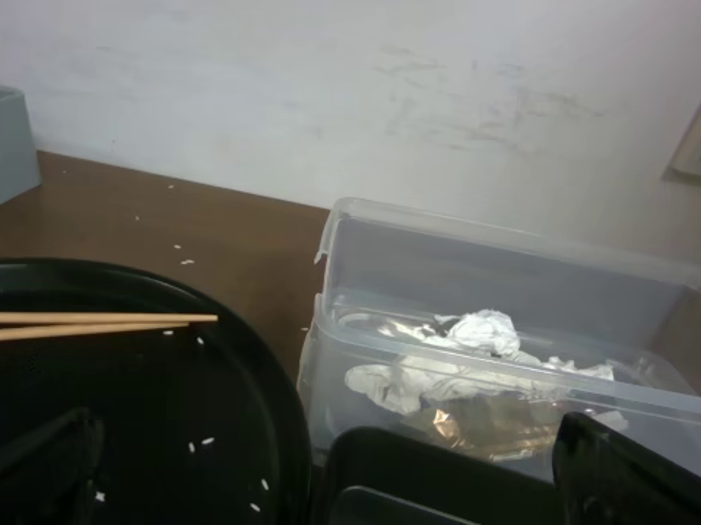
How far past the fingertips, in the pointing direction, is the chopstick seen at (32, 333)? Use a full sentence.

In the pointing direction, the distance still to close between the jaws and the chopstick seen at (32, 333) is 21.1 cm.

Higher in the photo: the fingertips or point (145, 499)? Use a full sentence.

In the photo, the fingertips appear higher than point (145, 499).

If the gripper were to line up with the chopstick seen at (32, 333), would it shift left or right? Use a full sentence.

In this image, the chopstick seen at (32, 333) sits on the gripper's left.

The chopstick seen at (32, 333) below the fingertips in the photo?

No.

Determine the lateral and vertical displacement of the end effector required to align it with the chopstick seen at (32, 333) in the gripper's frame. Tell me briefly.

Go 21.1 cm left and 11.5 cm down.

